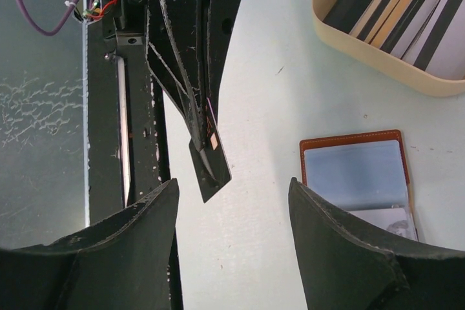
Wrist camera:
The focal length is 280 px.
Give me the fingertip distance to the oval tan tray at 439,87.
roughly 0.237 meters
